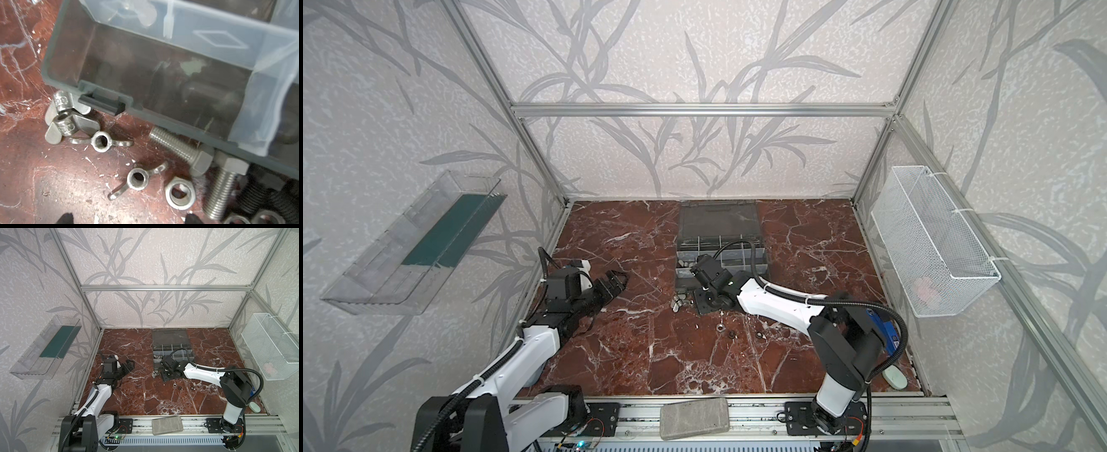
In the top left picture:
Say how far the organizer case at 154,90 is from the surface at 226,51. Approx. 62 mm
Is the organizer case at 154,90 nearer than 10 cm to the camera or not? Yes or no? No
